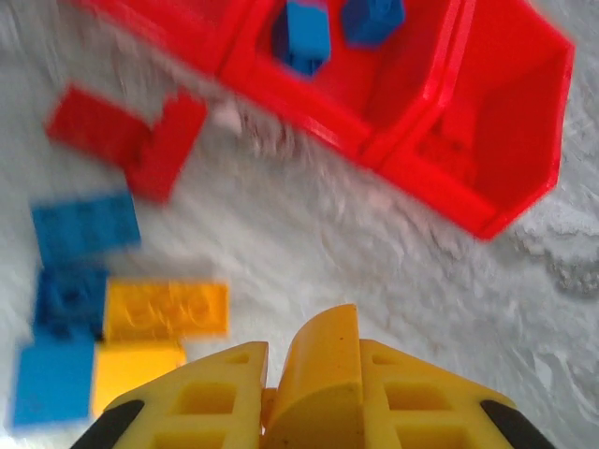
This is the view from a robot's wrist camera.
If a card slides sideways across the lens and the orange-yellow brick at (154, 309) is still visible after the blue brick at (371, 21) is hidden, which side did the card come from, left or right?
Right
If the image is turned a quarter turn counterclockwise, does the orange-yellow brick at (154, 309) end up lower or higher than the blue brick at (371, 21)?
Lower
